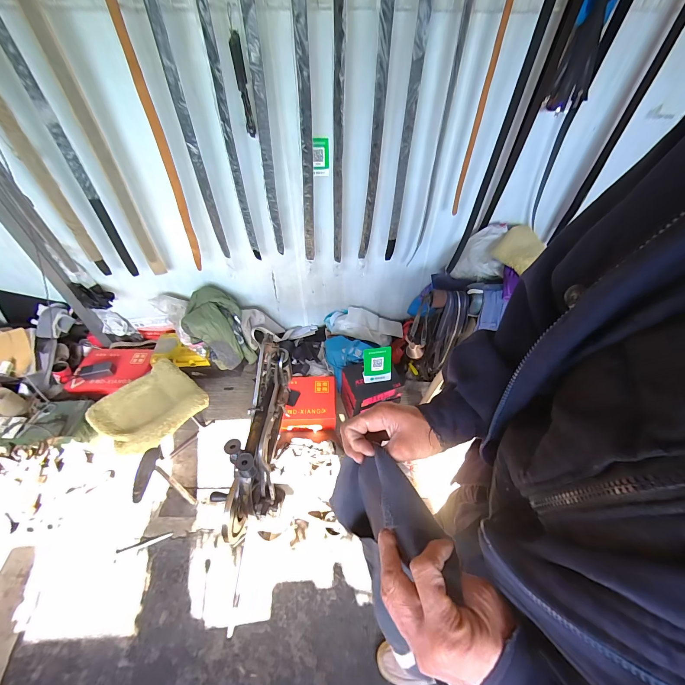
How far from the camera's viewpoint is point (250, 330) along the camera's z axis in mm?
1325

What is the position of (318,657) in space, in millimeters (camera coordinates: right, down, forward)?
(-65, 859, 842)

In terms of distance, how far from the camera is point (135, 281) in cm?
116.8

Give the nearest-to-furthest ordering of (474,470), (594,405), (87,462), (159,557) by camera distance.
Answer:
(594,405)
(474,470)
(159,557)
(87,462)

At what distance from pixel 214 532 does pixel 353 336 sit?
905mm

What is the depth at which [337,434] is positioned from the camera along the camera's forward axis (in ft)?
4.262

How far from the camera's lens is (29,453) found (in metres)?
1.047

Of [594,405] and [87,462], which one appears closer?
[594,405]

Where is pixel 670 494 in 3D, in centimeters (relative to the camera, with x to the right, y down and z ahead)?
(13.2, 6.1, 12.5)

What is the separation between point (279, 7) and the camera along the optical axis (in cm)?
55.4

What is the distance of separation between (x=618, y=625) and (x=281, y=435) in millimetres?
1247

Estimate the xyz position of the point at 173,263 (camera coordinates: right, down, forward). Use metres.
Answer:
(-0.623, -0.289, 1.139)

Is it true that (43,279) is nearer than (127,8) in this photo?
No

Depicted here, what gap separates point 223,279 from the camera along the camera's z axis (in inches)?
48.45

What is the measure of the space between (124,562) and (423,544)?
111.4cm

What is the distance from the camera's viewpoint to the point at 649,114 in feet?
2.692

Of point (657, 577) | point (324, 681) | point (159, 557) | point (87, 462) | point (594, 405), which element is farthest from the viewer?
point (87, 462)

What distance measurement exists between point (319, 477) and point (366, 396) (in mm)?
339

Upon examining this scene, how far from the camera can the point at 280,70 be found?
0.675m

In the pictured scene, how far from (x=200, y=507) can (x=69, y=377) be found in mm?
727

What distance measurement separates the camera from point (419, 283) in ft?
4.491

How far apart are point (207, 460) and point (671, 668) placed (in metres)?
1.301

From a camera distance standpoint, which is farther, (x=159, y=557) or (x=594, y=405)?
(x=159, y=557)
